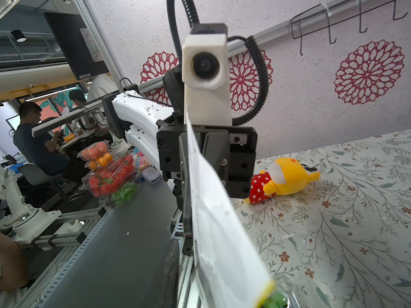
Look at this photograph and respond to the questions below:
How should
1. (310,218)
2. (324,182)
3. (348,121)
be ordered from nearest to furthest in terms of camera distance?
(310,218) < (324,182) < (348,121)

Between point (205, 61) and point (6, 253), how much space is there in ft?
3.64

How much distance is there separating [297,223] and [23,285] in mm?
1197

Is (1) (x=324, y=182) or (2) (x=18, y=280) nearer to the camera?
(1) (x=324, y=182)

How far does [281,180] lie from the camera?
0.44 metres

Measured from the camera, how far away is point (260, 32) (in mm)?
531

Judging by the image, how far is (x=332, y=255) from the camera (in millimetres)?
336

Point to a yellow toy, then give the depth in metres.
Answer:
(286,177), 0.435 metres

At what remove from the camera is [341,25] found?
0.50 m

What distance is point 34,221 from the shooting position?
0.71 metres

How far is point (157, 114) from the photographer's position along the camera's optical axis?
1.100 feet

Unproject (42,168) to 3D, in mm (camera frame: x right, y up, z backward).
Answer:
(-1786, -146, -1799)

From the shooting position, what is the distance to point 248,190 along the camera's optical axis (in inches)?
6.67

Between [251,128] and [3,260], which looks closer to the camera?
[251,128]

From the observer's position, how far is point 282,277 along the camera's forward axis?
1.087 feet

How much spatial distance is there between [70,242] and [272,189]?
719mm

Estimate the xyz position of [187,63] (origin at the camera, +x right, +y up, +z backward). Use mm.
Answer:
(-14, 61, -124)

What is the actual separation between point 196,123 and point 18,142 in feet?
8.26
